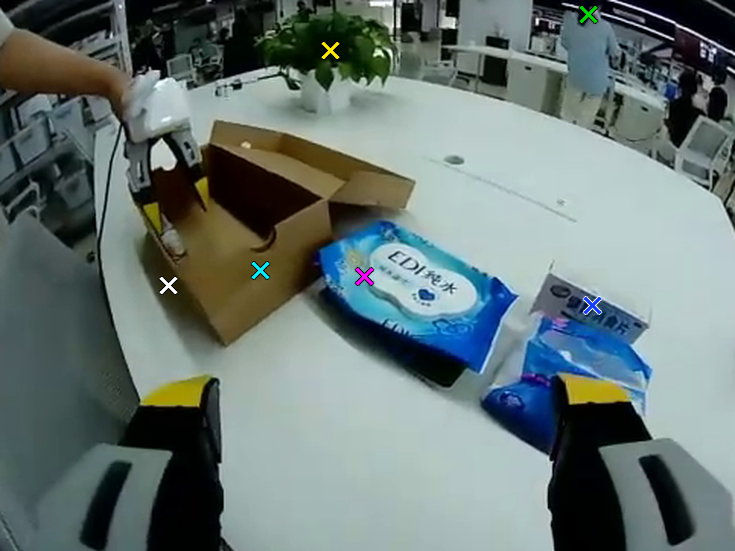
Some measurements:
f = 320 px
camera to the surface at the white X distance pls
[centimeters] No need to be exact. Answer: It's roughly 34 centimeters from the lens.
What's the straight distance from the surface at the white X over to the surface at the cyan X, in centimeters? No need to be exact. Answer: Best guess: 17 centimeters.
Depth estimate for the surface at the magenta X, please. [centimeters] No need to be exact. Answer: 29 centimeters or so.
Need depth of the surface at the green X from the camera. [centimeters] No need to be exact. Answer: Approximately 133 centimeters.
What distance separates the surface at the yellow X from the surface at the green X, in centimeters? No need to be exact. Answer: They're about 230 centimeters apart.
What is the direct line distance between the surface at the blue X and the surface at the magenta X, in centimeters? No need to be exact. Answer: Around 21 centimeters, point to point.
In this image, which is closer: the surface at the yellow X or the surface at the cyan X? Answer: The surface at the cyan X sits closer.
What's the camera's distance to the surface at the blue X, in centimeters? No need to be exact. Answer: About 24 centimeters from the camera.
